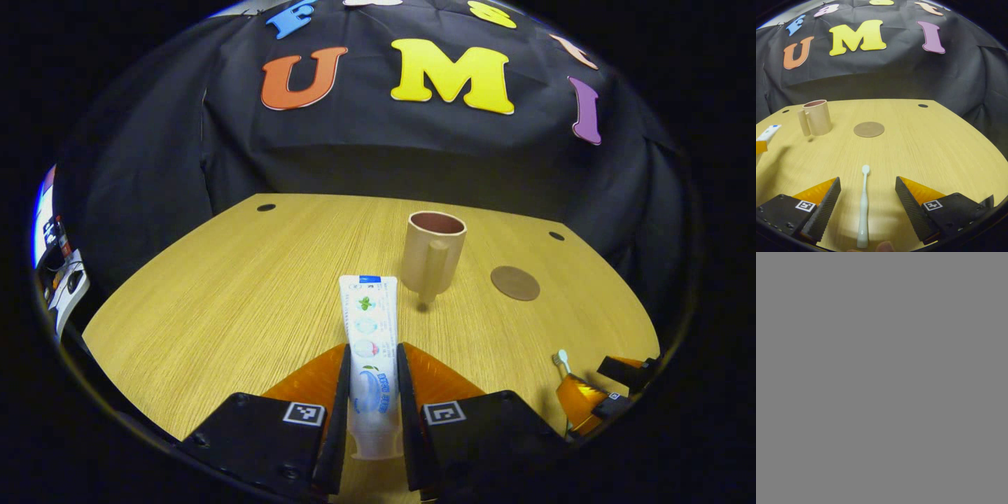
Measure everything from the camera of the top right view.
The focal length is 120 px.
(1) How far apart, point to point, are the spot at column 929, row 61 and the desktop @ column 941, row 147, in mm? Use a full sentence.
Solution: The estimated distance from the desktop @ column 941, row 147 to the spot at column 929, row 61 is 551 millimeters.
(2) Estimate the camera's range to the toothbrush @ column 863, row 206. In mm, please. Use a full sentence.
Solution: The z-distance from the camera to the toothbrush @ column 863, row 206 is 109 millimeters.
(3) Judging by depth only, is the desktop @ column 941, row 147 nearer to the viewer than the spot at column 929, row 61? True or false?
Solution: True
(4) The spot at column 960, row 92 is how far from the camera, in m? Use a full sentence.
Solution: The camera sees the spot at column 960, row 92 at a depth of 0.559 meters.
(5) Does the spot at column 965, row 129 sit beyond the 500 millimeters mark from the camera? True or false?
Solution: False
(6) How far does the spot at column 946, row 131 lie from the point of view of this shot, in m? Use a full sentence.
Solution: The spot at column 946, row 131 appears at a camera distance of 0.301 meters.
